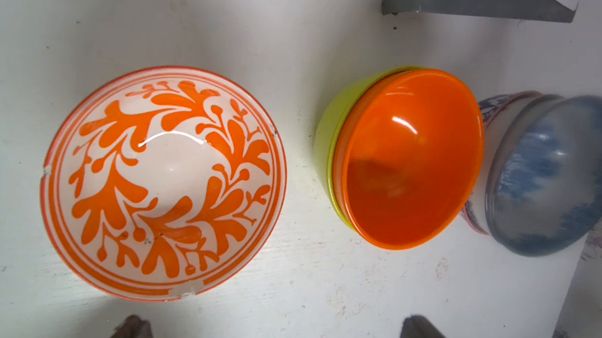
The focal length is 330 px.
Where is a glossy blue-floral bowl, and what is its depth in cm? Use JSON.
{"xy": [560, 161], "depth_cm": 27.3}
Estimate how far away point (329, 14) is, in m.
0.228
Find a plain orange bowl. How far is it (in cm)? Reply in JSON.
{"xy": [408, 150], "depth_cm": 25.8}
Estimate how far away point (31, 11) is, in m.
0.165
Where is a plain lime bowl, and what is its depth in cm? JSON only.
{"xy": [338, 110], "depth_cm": 20.7}
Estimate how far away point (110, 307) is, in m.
0.220
